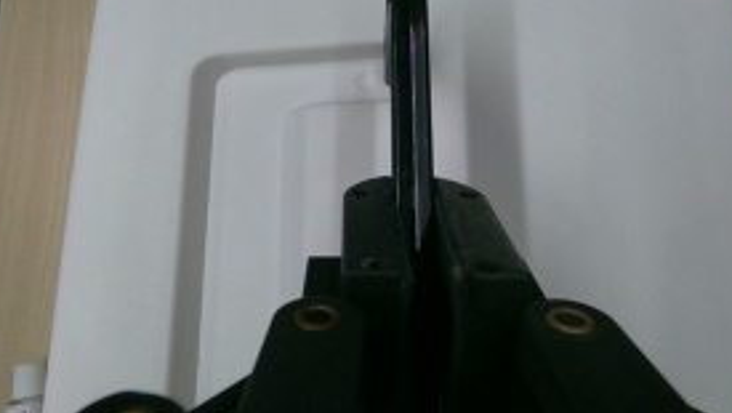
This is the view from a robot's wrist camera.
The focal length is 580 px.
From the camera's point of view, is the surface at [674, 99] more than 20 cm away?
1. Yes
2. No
2

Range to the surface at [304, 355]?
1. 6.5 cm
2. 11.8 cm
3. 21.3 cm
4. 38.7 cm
1

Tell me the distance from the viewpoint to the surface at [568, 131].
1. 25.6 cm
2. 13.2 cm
2

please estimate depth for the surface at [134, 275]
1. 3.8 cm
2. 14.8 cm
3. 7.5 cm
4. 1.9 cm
2

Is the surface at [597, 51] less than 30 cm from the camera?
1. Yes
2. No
1

